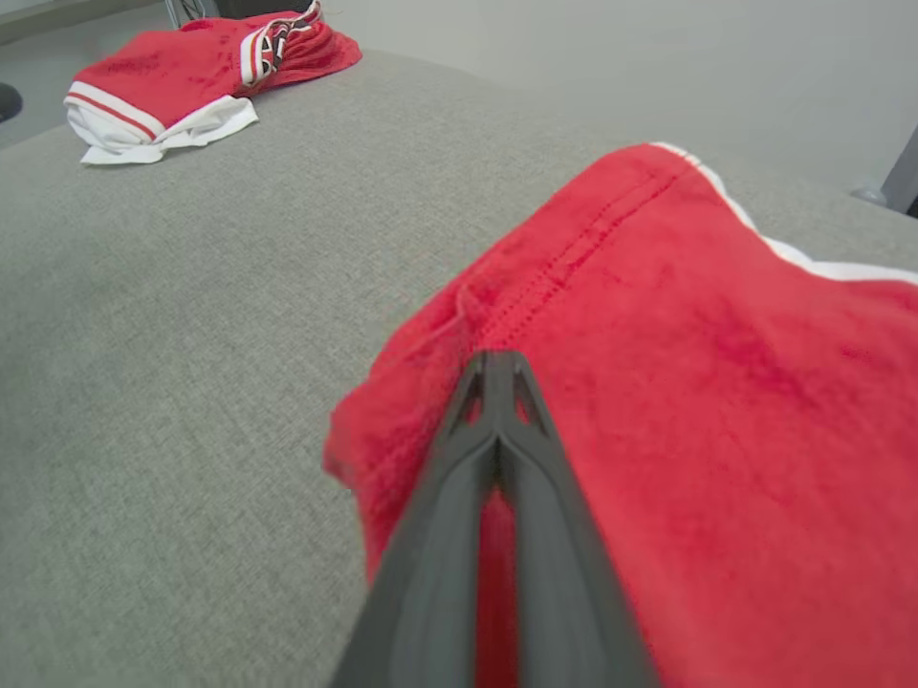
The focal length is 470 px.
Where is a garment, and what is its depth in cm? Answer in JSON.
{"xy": [157, 98], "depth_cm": 30.0}
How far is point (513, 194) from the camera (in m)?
0.24
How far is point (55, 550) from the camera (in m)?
0.13
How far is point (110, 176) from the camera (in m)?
0.27
